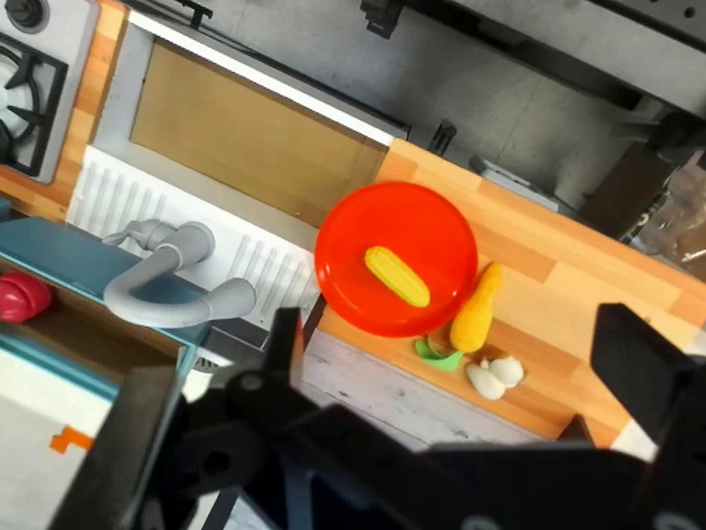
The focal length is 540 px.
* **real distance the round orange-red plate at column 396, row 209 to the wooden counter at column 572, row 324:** 249 millimetres.
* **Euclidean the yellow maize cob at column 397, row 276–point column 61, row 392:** 508 millimetres.
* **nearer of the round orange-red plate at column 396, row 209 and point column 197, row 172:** The round orange-red plate at column 396, row 209.
